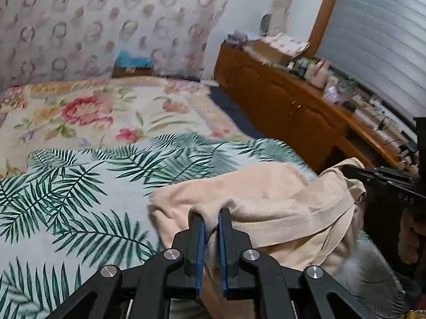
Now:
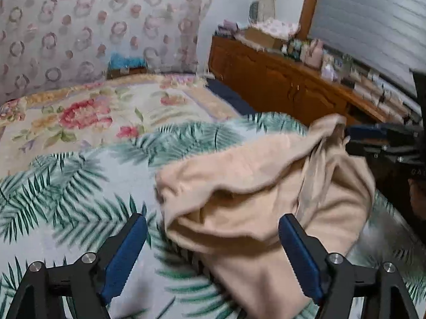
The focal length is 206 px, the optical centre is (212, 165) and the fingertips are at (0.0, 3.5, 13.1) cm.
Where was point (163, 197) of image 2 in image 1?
[156, 217]
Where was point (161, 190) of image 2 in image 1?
[154, 210]
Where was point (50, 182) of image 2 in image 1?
[51, 190]
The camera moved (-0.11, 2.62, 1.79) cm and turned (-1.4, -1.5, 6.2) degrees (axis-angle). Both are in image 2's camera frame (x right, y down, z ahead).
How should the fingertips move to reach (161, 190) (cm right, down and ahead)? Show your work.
In image 1: (154, 210)
Lens distortion: too large to triangulate
Depth ≈ 20.0 cm
Right of the camera ≈ -5.1 cm
Down from the camera ≈ 2.5 cm
From the fingertips = (right, down, depth) − fingertips = (-5.1, 2.5, 20.0) − (0.0, 3.5, 13.1) = (-5.1, -1.0, 6.9) cm
Between the fingers? no
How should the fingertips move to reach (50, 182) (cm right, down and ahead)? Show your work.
In image 1: (51, 190)
Lens distortion: too large to triangulate
Depth ≈ 18.5 cm
Right of the camera ≈ -19.0 cm
Down from the camera ≈ 2.1 cm
From the fingertips = (right, down, depth) − fingertips = (-19.0, 2.1, 18.5) − (0.0, 3.5, 13.1) = (-19.0, -1.4, 5.4) cm
Between the fingers? no
